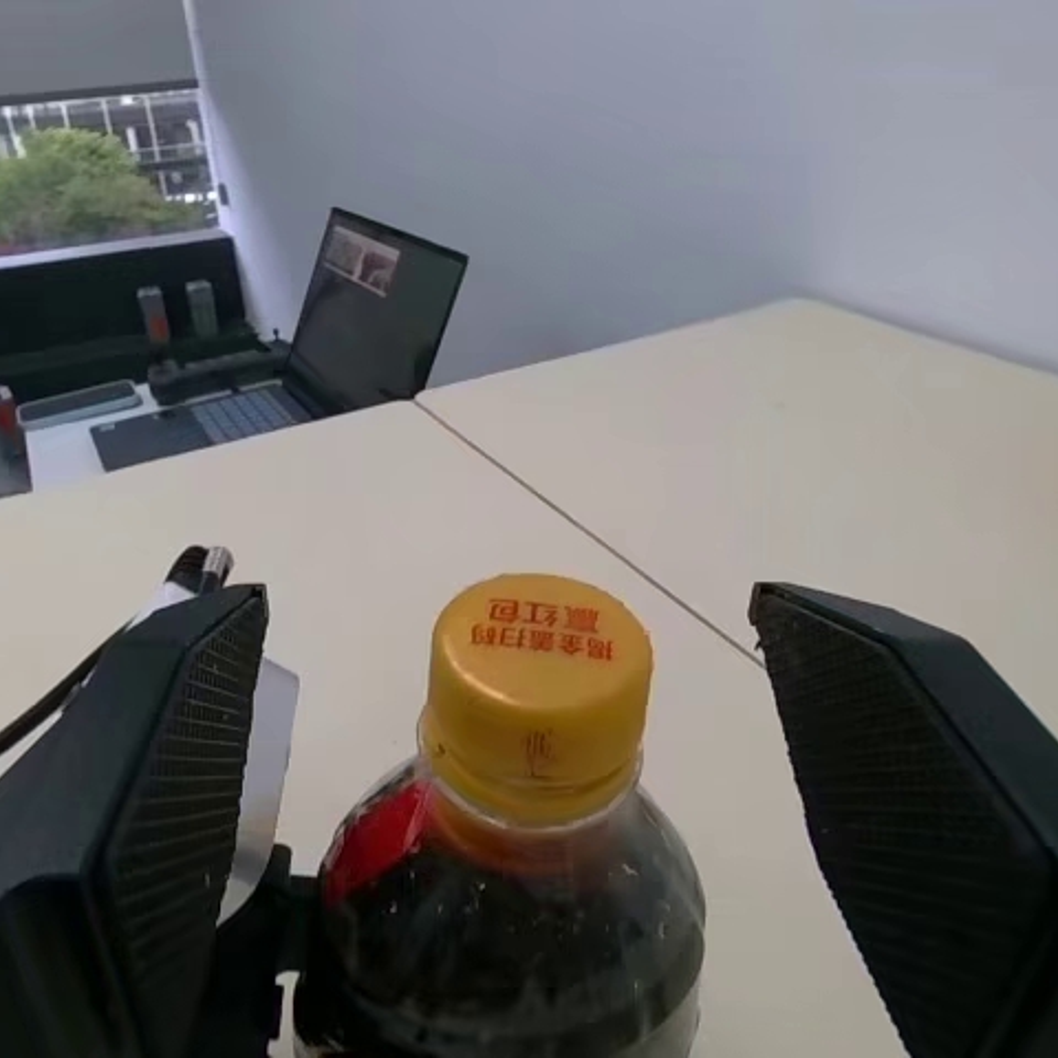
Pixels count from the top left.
Question: Looking at the yellow cap at 543,662, how wide is it?
Answer: about 2.2 centimeters

Question: Quick one: depth of the yellow cap at 543,662?
Answer: about 8.6 centimeters

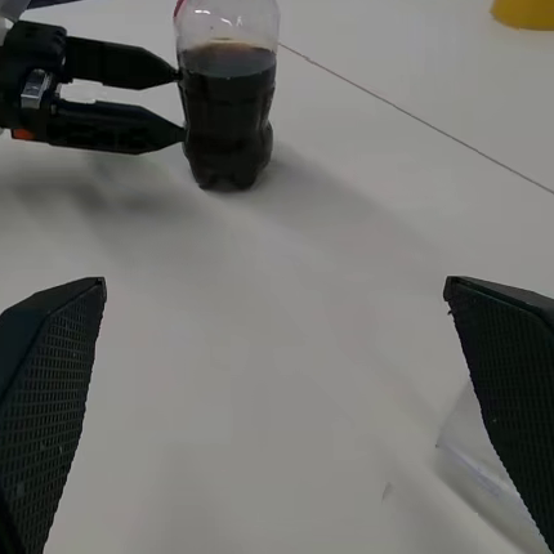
Question: Looking at the drink at 228,77, how wide is it?
Answer: about 5.0 centimeters

Question: Quick one: depth of the drink at 228,77?
Answer: about 28.4 centimeters

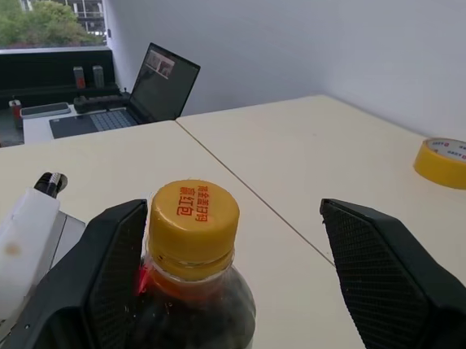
Question: Quick one: depth of the yellow cap at 193,219?
Answer: about 8.9 centimeters

